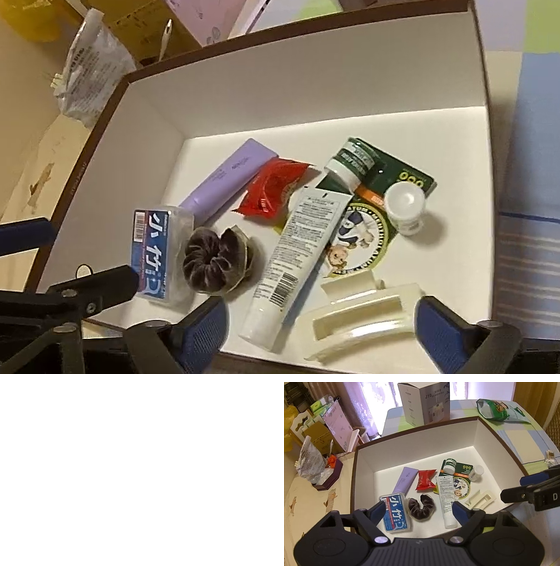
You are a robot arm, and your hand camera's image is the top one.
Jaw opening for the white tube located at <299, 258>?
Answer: 3.4 cm.
